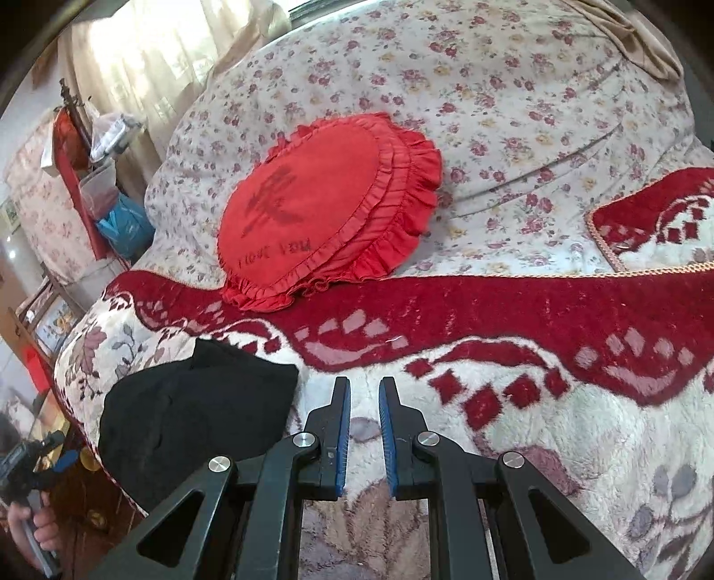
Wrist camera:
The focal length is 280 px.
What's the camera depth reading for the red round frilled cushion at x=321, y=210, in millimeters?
345 mm.
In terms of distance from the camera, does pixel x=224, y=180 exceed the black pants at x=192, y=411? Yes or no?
Yes.
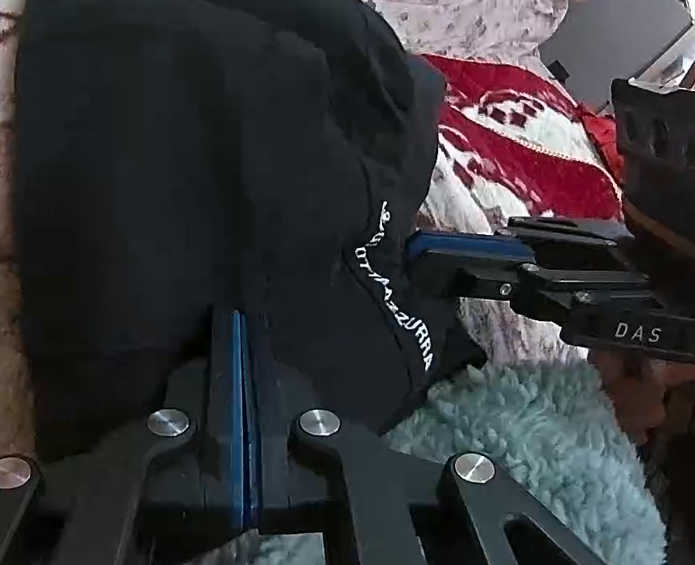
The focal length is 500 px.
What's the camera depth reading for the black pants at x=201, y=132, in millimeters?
116 mm.
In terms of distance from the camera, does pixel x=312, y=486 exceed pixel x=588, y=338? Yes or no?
No.
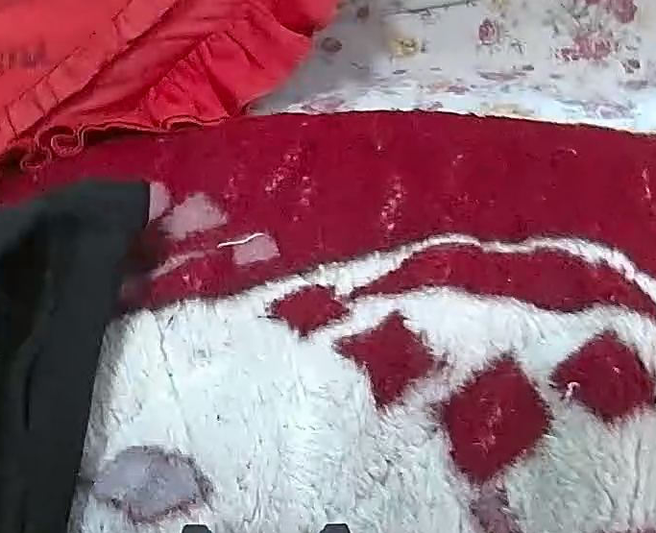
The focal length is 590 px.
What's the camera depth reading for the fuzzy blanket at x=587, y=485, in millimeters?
115 mm.
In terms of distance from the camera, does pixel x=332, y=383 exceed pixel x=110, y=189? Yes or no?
No.
